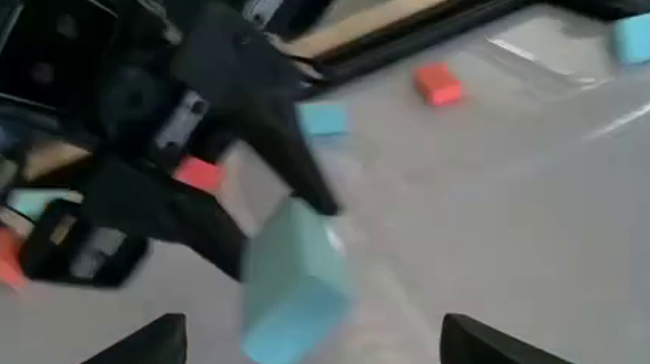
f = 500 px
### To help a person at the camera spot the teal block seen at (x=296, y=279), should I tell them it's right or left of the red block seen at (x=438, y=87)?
left

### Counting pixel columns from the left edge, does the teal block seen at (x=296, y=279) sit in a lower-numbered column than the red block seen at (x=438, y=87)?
yes

